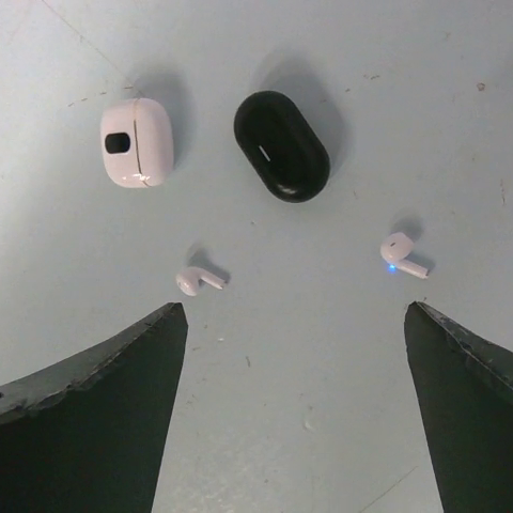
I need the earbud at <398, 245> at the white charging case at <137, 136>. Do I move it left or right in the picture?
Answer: left
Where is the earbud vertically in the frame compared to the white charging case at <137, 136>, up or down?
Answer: down
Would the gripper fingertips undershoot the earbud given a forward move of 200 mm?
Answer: nope
